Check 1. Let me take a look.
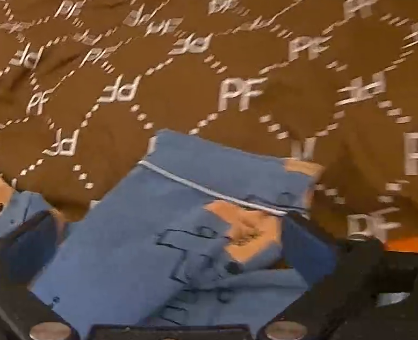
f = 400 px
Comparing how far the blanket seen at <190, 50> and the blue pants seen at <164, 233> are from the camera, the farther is the blanket.
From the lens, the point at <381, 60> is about 10 inches away.
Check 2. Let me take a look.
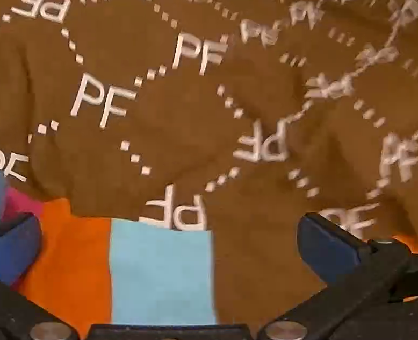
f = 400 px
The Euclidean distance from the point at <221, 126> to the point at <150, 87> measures 2 inches.
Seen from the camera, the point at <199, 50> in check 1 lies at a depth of 13 inches.
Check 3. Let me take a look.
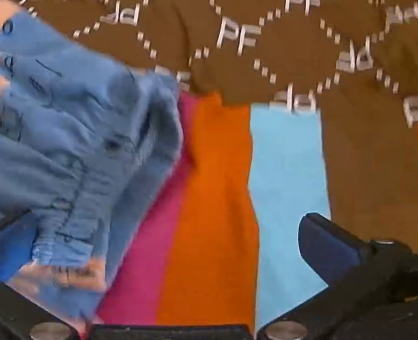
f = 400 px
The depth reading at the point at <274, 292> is 6 inches.
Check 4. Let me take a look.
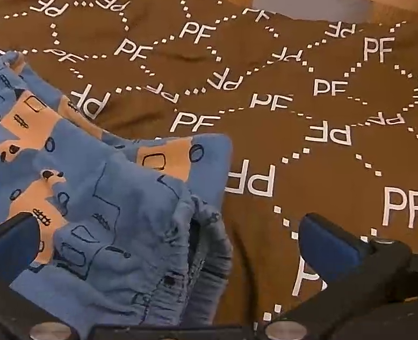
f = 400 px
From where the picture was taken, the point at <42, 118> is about 10 inches away.
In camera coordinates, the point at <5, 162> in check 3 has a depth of 6 inches.
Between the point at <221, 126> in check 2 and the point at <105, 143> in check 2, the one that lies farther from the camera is the point at <221, 126> in check 2.
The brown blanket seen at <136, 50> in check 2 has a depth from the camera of 9 inches.
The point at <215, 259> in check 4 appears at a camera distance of 7 inches.
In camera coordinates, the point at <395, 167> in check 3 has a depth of 9 inches.
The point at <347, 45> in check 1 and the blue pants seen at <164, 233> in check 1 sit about 8 inches from each other.
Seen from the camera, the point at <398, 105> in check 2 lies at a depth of 10 inches.
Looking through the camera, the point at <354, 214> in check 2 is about 9 inches away.
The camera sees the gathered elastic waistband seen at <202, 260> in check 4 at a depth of 7 inches.
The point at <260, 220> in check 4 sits 9 inches from the camera.
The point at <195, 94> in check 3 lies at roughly 11 inches from the camera.
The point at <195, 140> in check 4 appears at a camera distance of 9 inches.
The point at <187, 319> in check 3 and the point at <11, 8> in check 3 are 9 inches apart.
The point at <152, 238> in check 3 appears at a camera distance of 7 inches.
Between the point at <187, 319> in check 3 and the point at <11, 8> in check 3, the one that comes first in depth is the point at <187, 319> in check 3.
